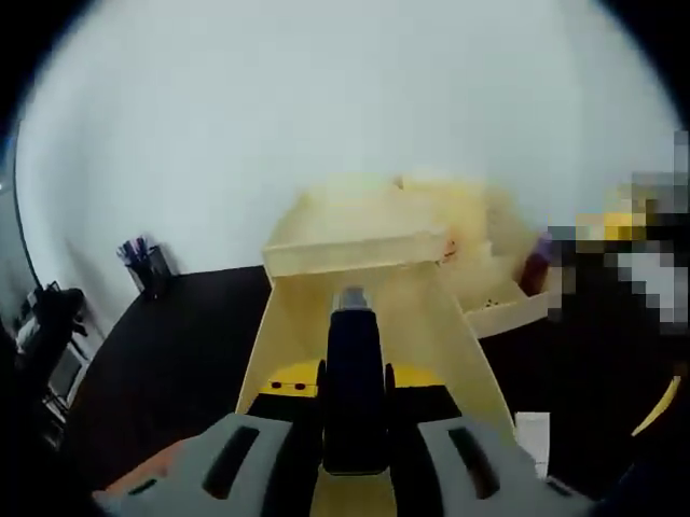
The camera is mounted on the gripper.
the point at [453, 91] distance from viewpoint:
28.2 cm.
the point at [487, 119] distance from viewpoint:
30.4 cm.
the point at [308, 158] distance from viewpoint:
34.1 cm.
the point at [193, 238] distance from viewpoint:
39.6 cm.
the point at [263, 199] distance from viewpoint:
37.0 cm.
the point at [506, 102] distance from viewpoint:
28.3 cm.
